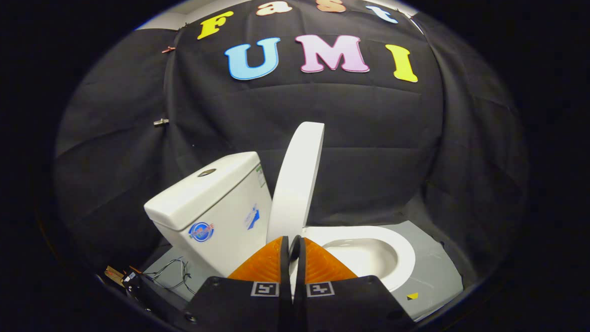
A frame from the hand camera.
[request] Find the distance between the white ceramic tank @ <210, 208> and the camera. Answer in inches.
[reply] ~10.7 inches.
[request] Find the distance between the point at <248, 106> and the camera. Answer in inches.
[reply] ~31.4 inches.
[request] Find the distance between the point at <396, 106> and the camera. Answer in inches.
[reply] ~28.6 inches.
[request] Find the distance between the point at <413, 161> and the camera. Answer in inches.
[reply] ~33.2 inches.
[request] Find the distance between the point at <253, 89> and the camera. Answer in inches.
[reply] ~30.0 inches.
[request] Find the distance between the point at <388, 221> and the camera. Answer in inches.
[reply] ~37.6 inches.
